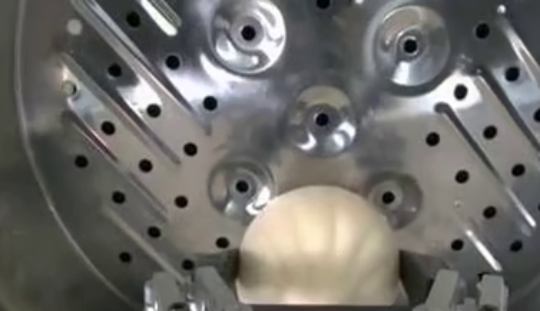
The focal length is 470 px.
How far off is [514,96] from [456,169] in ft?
0.140

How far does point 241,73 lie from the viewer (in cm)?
21.4

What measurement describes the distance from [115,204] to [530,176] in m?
0.205

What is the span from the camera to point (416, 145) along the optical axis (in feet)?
0.716

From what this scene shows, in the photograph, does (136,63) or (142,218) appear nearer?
(136,63)

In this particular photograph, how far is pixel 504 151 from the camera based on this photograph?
0.709ft

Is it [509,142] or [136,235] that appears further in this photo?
[136,235]

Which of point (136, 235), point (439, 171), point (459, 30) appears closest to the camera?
point (459, 30)

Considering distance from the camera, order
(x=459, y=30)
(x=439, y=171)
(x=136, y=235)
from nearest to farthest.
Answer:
(x=459, y=30) < (x=439, y=171) < (x=136, y=235)

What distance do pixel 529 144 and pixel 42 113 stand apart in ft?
0.749

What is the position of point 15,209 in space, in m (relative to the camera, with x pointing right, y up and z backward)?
(-0.113, -0.024, -0.214)

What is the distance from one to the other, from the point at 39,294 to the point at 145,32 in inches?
4.81

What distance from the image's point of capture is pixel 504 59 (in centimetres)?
20.4

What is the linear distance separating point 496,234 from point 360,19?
126 millimetres

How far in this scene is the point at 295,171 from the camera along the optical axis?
0.227 m

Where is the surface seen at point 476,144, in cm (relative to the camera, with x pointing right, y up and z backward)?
(9.8, 0.5, -21.6)

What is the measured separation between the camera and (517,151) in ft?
0.707

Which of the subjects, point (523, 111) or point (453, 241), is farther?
point (453, 241)

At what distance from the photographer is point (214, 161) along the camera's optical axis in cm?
22.9

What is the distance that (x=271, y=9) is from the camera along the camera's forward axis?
0.668ft

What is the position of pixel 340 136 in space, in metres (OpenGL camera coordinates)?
(0.033, 0.009, -0.220)

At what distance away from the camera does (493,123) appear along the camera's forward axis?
21.3 cm

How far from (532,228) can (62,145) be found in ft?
0.765
